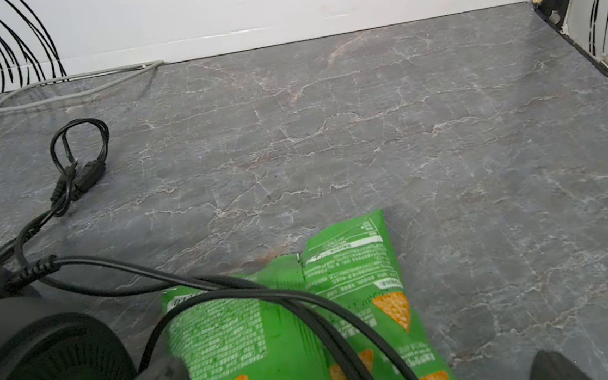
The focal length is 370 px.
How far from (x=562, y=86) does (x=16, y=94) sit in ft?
1.883

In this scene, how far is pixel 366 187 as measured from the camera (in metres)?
0.254

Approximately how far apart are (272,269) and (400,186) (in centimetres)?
10.7

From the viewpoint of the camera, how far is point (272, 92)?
1.179 ft

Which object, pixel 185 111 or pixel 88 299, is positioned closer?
pixel 88 299

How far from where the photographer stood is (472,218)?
217mm

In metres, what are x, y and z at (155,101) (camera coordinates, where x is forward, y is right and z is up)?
(0.393, -0.147, 0.086)

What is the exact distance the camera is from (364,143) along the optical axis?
28.3 cm

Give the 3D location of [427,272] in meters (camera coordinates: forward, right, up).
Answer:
(0.202, 0.071, -0.044)

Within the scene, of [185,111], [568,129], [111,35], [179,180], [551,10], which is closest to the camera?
[568,129]

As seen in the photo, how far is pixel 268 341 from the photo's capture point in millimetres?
160

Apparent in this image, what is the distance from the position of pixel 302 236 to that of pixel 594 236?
0.571ft

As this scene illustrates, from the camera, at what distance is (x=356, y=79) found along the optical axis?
345 millimetres

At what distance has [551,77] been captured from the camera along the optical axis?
0.935 feet

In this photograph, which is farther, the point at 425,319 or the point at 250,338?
the point at 425,319

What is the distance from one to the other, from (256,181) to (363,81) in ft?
0.464

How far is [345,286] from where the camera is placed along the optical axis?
168mm

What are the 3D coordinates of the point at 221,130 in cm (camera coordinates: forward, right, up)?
(33.6, -7.0, 5.0)

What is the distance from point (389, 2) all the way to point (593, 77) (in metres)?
0.242

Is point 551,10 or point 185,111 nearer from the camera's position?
point 185,111

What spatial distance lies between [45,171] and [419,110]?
32.4 cm

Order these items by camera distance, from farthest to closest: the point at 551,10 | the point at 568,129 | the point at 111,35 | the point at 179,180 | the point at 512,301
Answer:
the point at 111,35 → the point at 551,10 → the point at 179,180 → the point at 568,129 → the point at 512,301

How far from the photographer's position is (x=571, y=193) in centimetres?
21.0
